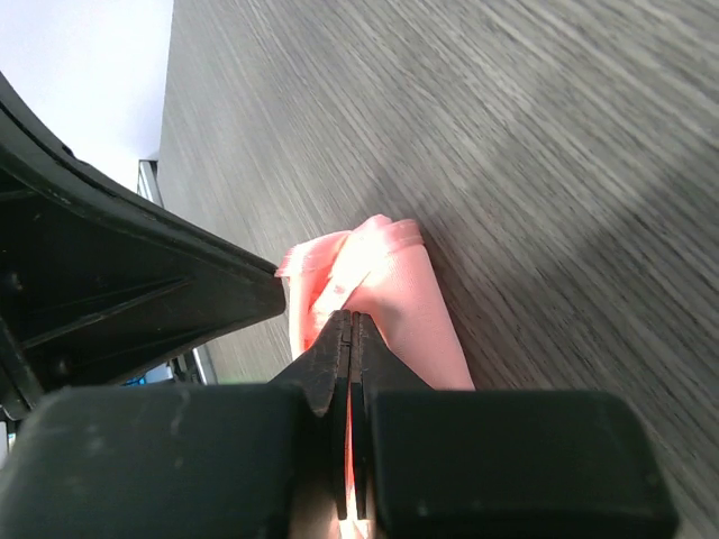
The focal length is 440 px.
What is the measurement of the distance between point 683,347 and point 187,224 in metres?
0.141

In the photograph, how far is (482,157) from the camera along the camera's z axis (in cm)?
12.4

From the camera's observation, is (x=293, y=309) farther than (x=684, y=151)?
Yes

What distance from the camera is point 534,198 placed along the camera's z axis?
0.368ft

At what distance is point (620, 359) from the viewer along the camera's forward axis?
0.324 ft

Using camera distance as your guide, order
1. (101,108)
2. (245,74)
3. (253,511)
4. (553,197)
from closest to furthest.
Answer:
(253,511) < (553,197) < (245,74) < (101,108)

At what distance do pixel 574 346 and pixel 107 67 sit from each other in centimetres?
51.0

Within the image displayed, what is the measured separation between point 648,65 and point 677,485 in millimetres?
87

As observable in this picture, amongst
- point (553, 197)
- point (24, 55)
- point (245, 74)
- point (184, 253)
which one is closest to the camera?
point (553, 197)

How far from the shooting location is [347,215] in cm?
18.4

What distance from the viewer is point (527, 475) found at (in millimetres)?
31

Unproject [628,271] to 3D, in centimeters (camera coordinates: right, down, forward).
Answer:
(5.8, 0.0, 9.5)

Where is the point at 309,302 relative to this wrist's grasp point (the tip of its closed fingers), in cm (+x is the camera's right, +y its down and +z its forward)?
(-1.5, -0.7, 0.1)

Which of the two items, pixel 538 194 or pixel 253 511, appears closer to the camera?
pixel 253 511

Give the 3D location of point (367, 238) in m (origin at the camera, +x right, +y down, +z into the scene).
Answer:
(0.002, -0.009, 0.135)

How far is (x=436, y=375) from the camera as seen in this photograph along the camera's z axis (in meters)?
0.122

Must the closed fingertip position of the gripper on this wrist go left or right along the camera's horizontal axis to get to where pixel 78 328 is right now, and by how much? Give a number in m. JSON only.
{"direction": "left", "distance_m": 0.082}

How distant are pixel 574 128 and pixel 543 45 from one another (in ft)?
0.074

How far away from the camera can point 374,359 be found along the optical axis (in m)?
0.099

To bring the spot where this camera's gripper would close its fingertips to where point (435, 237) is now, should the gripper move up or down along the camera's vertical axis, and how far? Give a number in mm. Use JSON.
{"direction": "up", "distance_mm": 28}

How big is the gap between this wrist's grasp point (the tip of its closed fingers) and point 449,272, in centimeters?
3.7

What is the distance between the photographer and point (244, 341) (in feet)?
1.010

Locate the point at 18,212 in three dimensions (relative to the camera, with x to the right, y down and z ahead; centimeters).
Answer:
(-8.8, -1.4, 11.2)

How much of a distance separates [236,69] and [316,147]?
4.31 inches

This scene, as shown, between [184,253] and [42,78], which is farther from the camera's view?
[42,78]

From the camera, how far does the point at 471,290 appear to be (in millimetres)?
133
